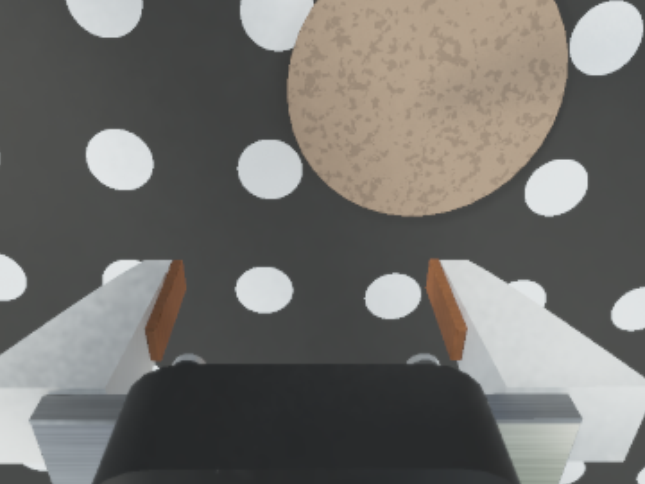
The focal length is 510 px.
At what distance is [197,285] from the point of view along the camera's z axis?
0.729 ft

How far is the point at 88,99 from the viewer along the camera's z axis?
0.586ft

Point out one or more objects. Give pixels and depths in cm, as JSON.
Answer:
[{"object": "coaster", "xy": [427, 74], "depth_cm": 17.6}]

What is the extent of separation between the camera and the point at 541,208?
0.21 metres

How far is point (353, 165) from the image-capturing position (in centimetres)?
19.3

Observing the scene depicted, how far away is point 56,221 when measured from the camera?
20.3 centimetres

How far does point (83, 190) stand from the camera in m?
0.20

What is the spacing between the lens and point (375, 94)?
179 millimetres

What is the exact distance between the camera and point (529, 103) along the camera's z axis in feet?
0.60
